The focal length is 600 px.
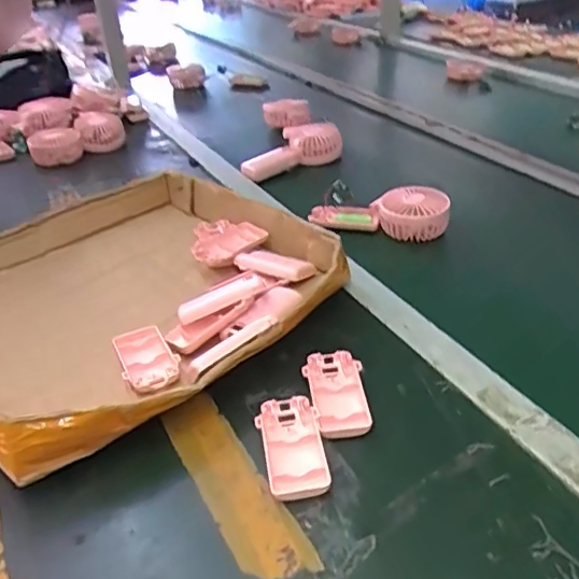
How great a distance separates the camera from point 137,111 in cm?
134.3

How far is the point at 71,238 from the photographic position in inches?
32.09

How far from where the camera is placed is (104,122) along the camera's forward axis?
1.19m

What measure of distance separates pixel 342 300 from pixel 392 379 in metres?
0.14

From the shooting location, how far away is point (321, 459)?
0.47 meters

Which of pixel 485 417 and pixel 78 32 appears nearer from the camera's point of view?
pixel 485 417

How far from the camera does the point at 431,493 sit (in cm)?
45.5

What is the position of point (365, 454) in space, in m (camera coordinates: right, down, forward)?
(0.061, 0.133, 0.489)

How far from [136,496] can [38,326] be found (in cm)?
28.4

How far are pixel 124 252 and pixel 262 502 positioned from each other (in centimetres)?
44.4

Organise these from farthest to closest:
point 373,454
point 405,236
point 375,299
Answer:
point 405,236
point 375,299
point 373,454

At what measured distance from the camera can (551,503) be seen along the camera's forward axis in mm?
441

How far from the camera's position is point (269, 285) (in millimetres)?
657

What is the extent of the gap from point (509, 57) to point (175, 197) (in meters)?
1.06

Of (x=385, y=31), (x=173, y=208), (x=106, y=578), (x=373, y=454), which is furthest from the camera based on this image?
(x=385, y=31)

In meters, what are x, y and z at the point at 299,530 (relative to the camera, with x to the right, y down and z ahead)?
(0.007, 0.172, 0.432)

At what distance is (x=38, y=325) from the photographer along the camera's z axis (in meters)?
0.67

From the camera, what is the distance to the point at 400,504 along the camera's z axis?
0.45 metres

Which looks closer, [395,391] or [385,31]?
[395,391]

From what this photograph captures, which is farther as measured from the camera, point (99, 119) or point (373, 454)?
point (99, 119)

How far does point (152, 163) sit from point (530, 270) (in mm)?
697

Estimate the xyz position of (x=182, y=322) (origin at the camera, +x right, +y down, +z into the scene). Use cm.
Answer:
(-10.9, 3.3, 61.5)

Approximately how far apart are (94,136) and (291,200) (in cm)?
41.7
